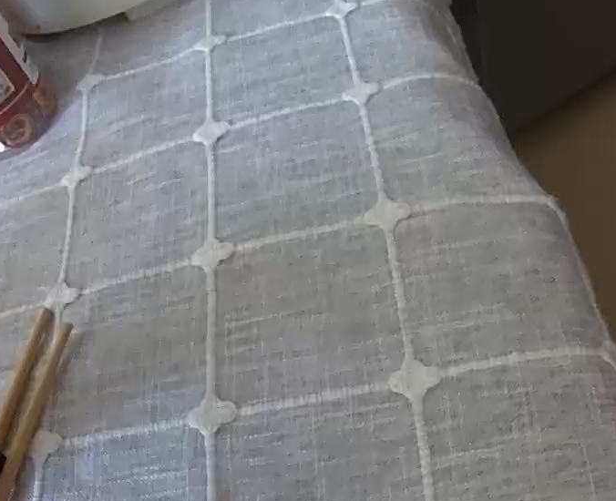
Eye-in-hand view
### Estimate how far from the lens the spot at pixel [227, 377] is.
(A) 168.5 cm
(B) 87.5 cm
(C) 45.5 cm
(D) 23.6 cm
D

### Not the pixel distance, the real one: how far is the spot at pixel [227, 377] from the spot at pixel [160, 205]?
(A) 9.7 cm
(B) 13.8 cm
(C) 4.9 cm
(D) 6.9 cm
A

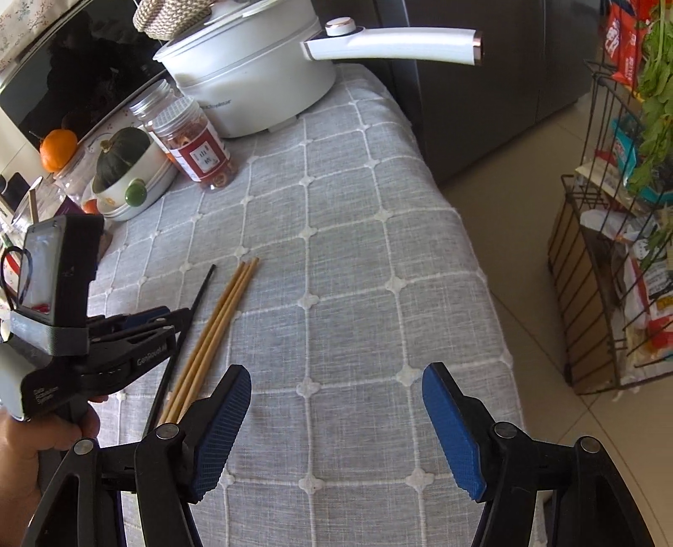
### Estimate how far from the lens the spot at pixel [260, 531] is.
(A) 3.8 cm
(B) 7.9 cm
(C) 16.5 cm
C

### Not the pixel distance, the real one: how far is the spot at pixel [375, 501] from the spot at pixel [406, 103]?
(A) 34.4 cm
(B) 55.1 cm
B

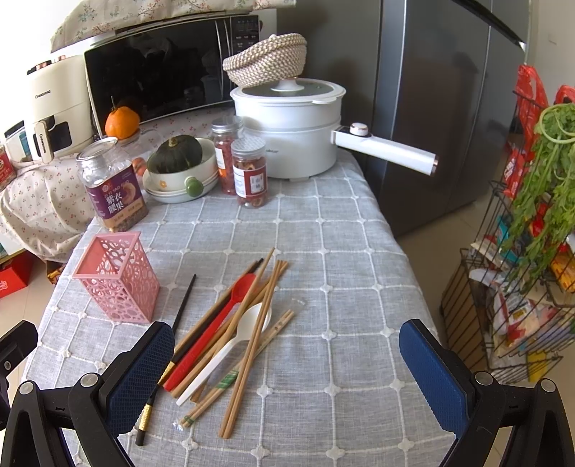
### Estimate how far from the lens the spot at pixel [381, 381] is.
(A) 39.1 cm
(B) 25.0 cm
B

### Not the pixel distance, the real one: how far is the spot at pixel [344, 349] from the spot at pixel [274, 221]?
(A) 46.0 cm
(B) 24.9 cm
B

